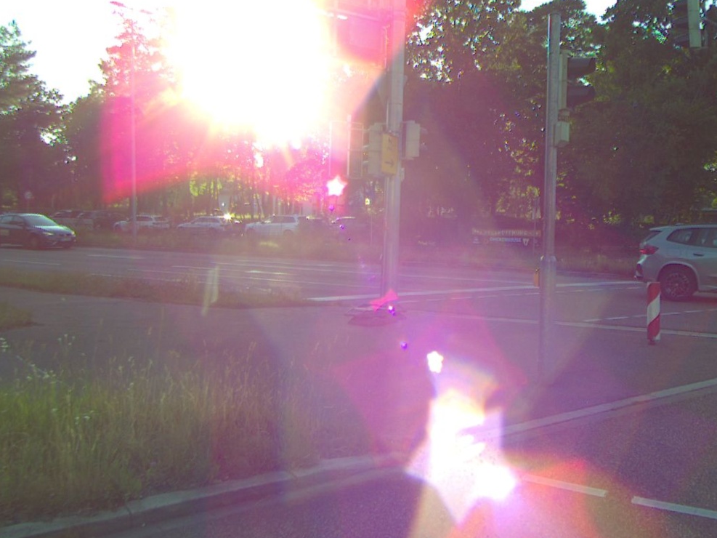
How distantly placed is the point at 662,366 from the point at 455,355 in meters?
2.24

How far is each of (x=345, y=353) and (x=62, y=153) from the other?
2778 inches

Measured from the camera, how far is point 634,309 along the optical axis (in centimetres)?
1307

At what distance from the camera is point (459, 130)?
37.7m

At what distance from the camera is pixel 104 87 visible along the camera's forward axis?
71046 millimetres

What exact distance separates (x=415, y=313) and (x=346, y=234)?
113 feet

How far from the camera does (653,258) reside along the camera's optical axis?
1552 cm

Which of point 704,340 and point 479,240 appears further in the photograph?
point 479,240

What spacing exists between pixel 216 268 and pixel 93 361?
14.1 m

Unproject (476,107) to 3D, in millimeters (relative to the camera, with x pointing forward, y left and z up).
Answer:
(41037, -6771, 8882)

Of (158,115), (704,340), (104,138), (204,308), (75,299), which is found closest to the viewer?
(704,340)

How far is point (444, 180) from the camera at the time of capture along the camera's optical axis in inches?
1580

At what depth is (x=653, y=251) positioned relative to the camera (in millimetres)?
15558

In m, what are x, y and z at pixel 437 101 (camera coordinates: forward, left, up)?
(38.35, -4.25, 8.65)

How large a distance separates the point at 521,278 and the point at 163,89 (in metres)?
53.4

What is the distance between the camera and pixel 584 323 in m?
11.3

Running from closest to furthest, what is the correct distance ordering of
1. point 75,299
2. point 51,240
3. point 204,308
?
point 204,308
point 75,299
point 51,240

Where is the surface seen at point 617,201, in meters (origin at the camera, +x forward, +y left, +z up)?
(37.85, -13.55, 3.42)

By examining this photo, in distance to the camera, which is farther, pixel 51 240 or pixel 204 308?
pixel 51 240

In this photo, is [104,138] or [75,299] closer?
[75,299]

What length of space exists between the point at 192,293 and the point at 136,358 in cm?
638

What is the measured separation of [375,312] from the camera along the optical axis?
10945mm

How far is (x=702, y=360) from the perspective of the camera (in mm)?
8405
